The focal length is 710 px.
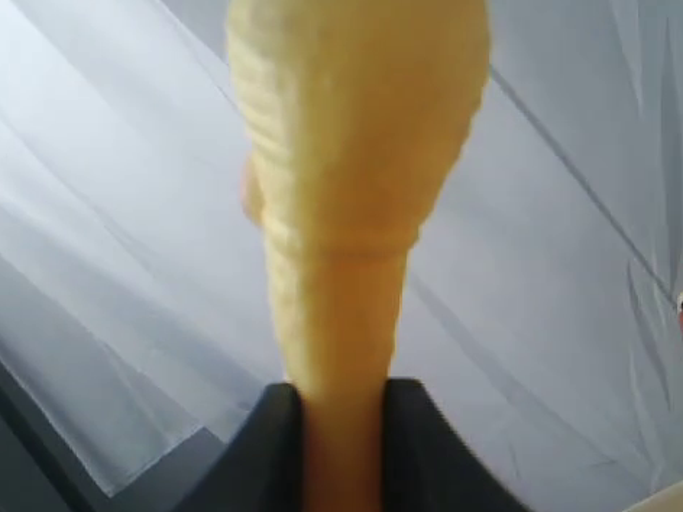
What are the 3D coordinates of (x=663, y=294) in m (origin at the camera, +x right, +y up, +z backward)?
(0.240, -0.028, -0.535)

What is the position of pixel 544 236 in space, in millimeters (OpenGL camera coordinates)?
(156, 15, -547)

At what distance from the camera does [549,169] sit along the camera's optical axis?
525 millimetres

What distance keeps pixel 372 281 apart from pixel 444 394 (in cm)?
57.1

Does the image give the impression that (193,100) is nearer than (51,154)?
Yes

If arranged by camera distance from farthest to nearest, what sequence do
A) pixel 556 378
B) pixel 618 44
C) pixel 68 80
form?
pixel 68 80
pixel 556 378
pixel 618 44

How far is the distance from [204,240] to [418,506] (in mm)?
623

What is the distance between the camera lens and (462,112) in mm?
89

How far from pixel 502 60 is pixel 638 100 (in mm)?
96

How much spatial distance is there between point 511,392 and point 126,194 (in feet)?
1.336

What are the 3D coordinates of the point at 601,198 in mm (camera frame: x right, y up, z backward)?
(189, 42, -521)

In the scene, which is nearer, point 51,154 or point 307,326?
point 307,326

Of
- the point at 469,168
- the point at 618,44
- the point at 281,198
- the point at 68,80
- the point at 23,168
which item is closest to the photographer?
the point at 281,198

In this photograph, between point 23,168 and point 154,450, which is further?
point 154,450

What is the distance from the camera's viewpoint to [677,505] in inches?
16.38

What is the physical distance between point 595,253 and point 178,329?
0.437 metres

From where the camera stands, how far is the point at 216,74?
60.5 centimetres

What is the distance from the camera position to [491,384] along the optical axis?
625 millimetres

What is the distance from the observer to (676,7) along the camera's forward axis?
0.457 m

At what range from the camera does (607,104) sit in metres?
0.494

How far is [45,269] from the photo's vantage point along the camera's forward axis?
2.627ft

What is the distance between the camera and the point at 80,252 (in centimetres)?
75.9

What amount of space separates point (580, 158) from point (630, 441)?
24.7 cm
